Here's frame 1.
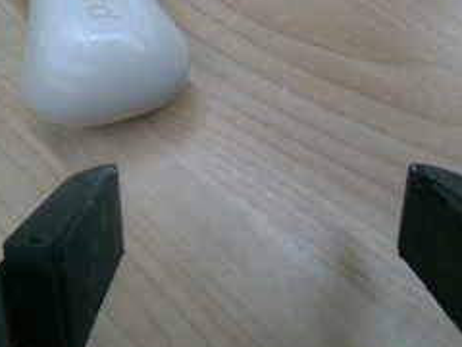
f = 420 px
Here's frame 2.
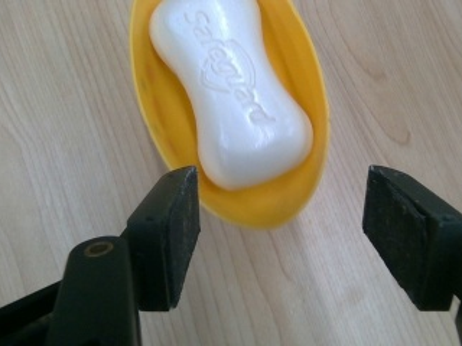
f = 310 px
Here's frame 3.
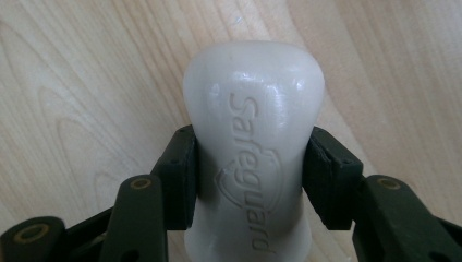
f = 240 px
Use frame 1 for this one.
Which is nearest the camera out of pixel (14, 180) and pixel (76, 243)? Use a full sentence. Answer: Looking at pixel (14, 180) and pixel (76, 243), what sits nearer the lens is pixel (76, 243).
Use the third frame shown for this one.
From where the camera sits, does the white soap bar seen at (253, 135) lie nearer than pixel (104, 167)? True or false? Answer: True.
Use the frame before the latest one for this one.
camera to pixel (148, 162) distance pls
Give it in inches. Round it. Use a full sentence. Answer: Pixel (148, 162) has a depth from the camera of 7 inches.
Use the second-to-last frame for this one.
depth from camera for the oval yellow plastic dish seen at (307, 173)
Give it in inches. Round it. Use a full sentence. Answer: The oval yellow plastic dish seen at (307, 173) has a depth from the camera of 5 inches.
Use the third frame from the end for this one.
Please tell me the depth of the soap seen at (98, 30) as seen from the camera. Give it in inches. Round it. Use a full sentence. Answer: Relative to the camera, the soap seen at (98, 30) sits at a depth of 5 inches.
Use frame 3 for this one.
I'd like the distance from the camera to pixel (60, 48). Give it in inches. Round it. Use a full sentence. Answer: Judging by eye, pixel (60, 48) is 4 inches from the camera.
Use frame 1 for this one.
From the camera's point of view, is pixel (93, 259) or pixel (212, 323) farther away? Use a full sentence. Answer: Of pixel (212, 323) and pixel (93, 259), the more remote from the camera is pixel (212, 323).
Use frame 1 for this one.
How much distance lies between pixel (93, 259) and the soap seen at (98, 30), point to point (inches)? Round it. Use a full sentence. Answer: From pixel (93, 259) to the soap seen at (98, 30) it is 3 inches.
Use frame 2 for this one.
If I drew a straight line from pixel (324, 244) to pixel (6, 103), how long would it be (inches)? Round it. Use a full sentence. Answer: Taking depth into account, pixel (324, 244) and pixel (6, 103) are 8 inches apart.
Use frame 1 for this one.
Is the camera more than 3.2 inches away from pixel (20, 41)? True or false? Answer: True.
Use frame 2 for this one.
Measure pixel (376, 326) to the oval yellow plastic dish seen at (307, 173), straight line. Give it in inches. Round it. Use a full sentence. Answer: Between pixel (376, 326) and the oval yellow plastic dish seen at (307, 173), the distance is 4 inches.
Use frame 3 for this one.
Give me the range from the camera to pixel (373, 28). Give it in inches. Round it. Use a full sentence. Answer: Pixel (373, 28) has a depth from the camera of 4 inches.
